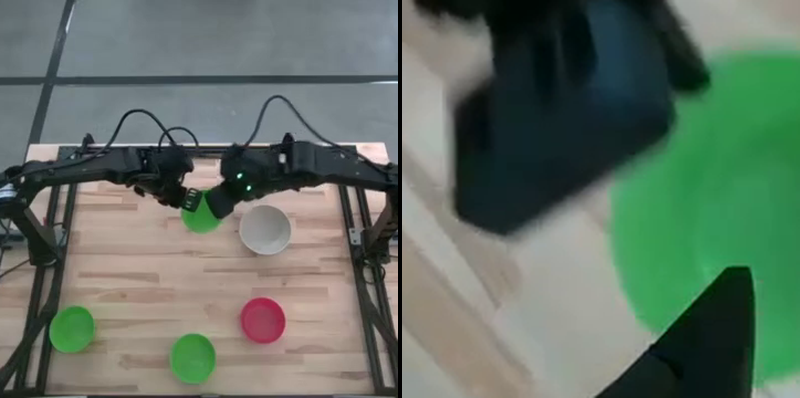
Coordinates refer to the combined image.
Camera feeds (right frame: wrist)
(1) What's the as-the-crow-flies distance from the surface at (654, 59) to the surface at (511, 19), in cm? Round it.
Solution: 4 centimetres
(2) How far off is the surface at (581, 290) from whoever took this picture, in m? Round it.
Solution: 0.42 metres
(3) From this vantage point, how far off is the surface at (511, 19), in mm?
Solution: 164 millimetres
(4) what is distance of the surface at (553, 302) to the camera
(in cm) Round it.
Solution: 43 centimetres
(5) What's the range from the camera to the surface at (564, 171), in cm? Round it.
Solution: 15 centimetres
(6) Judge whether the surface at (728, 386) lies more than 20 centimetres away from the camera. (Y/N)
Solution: N
